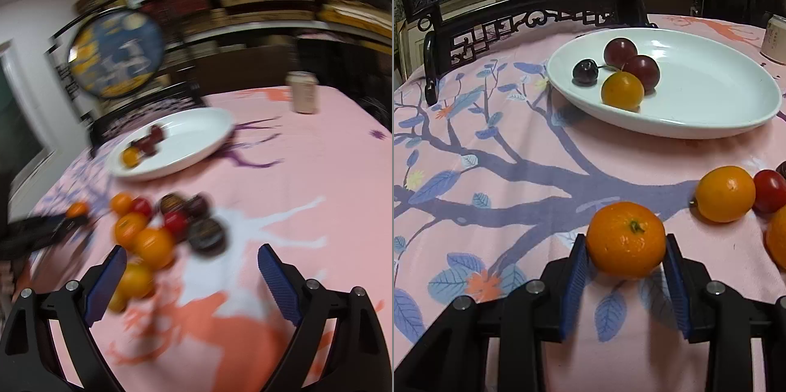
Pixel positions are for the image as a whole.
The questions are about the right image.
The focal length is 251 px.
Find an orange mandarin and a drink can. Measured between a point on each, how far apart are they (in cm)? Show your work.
Orange mandarin: pixel (626, 240), depth ≈ 10.2 cm
Drink can: pixel (780, 39), depth ≈ 35.0 cm
Offset in the image plane ≈ 40.7 cm
Depth offset = 35.0 − 10.2 = 24.8 cm
Straight-line distance = √(offset in the image plane² + depth offset²) = √(40.7² + 24.8²) = 47.7 cm
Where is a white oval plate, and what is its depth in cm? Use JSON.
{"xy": [706, 97], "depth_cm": 25.1}
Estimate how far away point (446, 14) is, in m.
0.754
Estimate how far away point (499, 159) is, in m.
0.188
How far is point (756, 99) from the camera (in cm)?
24.4
